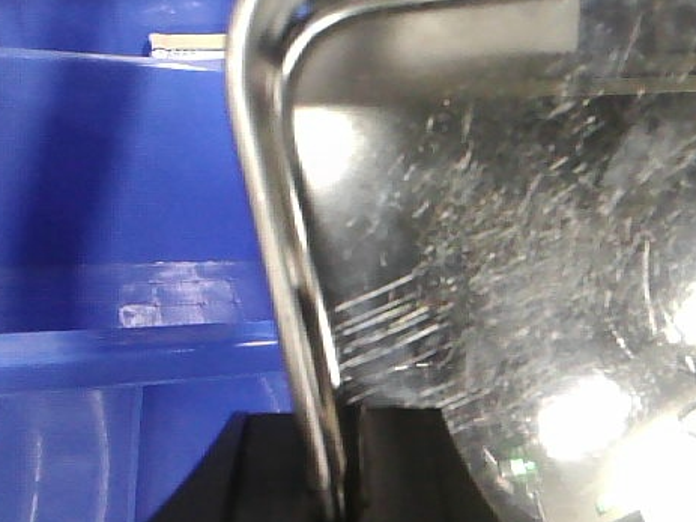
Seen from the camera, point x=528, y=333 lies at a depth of 5.2 inches.
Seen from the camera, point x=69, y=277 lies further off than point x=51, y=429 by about 11.9 inches.
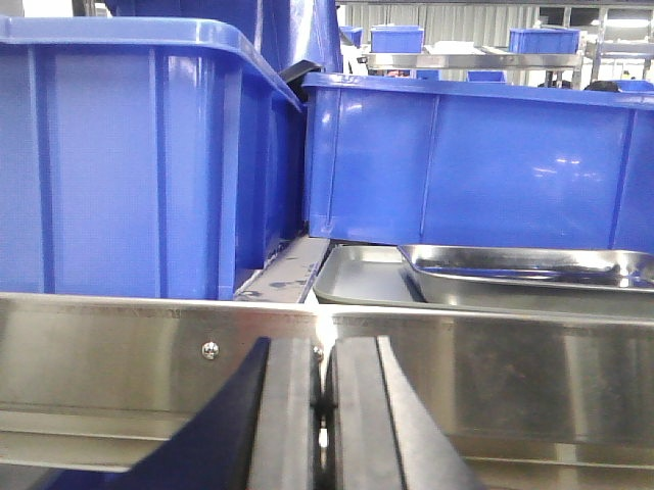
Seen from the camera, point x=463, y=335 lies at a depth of 10.1 inches.
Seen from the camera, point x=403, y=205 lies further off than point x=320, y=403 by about 17.2 inches.
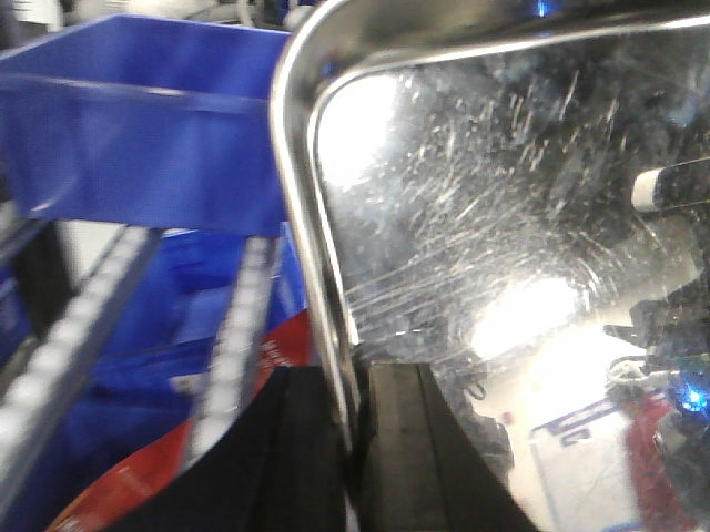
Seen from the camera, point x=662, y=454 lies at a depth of 6.2 inches.
